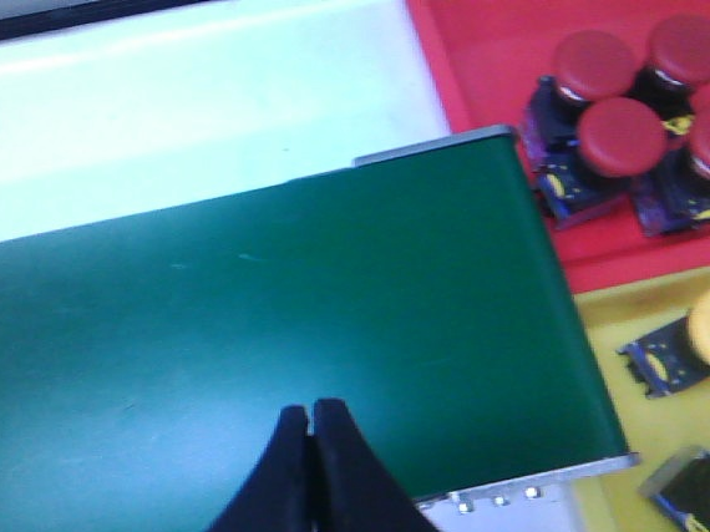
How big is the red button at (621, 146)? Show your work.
True span ~ 3.7 cm
Edge pixels: (621, 97), (621, 176)
Span in pixels = 176 - 97 = 79 px
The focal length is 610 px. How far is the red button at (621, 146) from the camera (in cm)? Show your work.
Depth = focal length * true span / span in pixels = 610 * 3.7 / 79 = 28.6 cm
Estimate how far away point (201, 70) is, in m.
0.391
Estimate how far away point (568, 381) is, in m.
0.253
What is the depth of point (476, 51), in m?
0.383
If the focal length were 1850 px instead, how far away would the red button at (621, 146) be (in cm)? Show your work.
Depth = focal length * true span / span in pixels = 1850 * 3.7 / 79 = 86.6 cm
